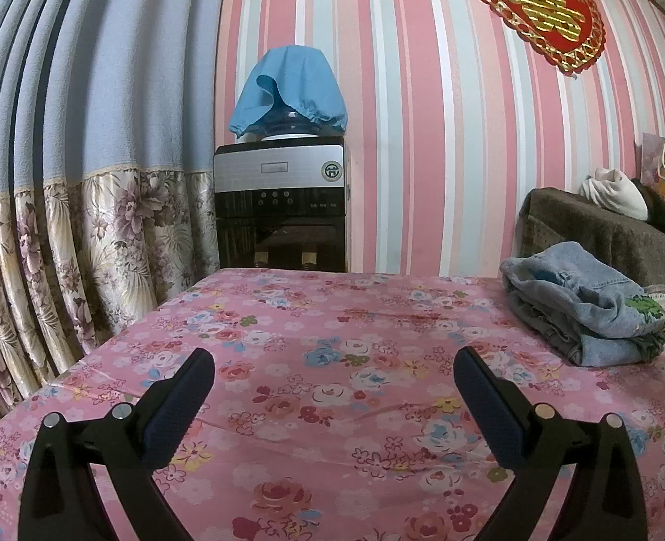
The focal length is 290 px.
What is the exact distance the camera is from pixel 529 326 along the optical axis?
0.342m

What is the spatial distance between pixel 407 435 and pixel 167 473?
185mm

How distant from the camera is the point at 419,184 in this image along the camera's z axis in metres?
0.953

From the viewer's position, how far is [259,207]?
2.369 feet

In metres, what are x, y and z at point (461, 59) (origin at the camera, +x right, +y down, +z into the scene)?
(0.471, -0.768, 0.775)

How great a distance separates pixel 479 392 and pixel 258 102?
0.887 meters

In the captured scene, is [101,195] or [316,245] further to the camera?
[316,245]

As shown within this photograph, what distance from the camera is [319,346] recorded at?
332 millimetres

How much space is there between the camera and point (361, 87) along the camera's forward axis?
0.874m

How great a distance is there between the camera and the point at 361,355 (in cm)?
31.2

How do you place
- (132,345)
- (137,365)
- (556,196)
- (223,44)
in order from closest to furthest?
(137,365) → (132,345) → (556,196) → (223,44)

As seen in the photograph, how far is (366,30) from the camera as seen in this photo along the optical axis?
79.3cm

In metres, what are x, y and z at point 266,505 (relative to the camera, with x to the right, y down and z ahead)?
(-0.041, 0.148, 0.136)

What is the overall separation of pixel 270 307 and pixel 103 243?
0.394 metres

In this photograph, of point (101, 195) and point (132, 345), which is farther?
point (101, 195)

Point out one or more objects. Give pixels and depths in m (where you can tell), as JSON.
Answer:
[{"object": "sheet", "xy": [313, 334], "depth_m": 0.358}, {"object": "floral curtain", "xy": [49, 231]}, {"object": "water dispenser", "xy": [280, 202]}]

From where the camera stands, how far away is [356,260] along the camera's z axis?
107.4 cm

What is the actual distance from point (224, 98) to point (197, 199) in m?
0.432
